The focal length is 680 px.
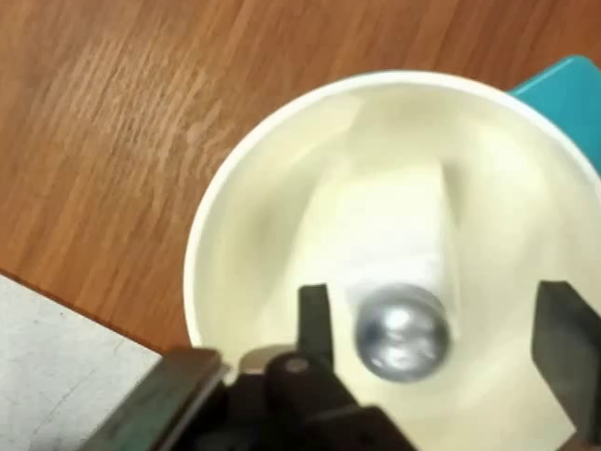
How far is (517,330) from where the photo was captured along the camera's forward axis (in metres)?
0.236

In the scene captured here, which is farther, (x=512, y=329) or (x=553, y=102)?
(x=512, y=329)

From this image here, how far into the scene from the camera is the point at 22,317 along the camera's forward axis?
104.5 cm

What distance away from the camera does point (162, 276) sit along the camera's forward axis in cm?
26.4

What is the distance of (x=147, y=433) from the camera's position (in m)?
0.101

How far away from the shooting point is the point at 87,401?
1.049 meters

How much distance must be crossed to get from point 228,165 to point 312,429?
0.333 feet

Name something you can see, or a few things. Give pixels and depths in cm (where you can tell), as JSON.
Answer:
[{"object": "round pot", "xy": [394, 78], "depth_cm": 18.2}, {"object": "salt cellar", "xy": [397, 224]}]

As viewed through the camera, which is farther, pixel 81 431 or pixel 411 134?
pixel 81 431

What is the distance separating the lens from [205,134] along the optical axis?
0.254 metres

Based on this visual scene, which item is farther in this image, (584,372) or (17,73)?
(17,73)

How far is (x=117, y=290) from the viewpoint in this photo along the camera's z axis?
26.7 cm

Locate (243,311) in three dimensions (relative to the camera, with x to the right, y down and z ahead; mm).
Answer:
(-19, 29, 225)

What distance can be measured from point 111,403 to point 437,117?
0.953 meters

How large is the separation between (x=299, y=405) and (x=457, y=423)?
14.6 cm

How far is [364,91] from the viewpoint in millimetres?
187

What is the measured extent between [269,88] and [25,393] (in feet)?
3.160

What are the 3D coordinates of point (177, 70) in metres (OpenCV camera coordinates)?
(-0.044, -0.056, 0.252)
